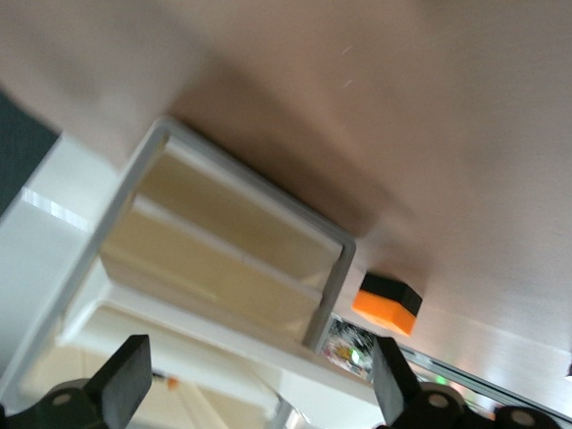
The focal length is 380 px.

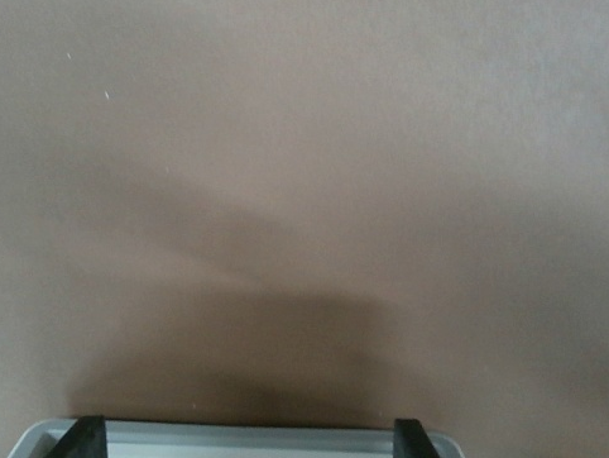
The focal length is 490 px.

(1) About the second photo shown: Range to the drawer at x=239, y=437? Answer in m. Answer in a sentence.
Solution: The distance between the lens and the drawer at x=239, y=437 is 0.316 m.
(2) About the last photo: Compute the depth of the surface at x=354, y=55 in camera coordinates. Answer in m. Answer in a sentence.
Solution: The camera sees the surface at x=354, y=55 at a depth of 0.248 m.
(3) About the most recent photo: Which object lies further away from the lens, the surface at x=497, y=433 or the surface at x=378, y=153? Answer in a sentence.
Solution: Between the surface at x=378, y=153 and the surface at x=497, y=433, the one that lies farther from the camera is the surface at x=497, y=433.
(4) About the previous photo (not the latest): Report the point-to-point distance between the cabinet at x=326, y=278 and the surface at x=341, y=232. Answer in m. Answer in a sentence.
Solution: As the crow flies, the cabinet at x=326, y=278 to the surface at x=341, y=232 is 0.064 m.
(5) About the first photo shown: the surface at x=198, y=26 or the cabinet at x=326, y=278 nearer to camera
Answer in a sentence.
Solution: Of the two, the surface at x=198, y=26 and the cabinet at x=326, y=278, the one nearest the camera is the surface at x=198, y=26.
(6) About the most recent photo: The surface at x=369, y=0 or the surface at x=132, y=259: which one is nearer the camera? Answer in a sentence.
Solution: In the depth comparison of the surface at x=369, y=0 and the surface at x=132, y=259, the closer one is the surface at x=369, y=0.
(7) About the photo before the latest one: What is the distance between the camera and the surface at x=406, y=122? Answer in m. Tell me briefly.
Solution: The depth of the surface at x=406, y=122 is 0.227 m.
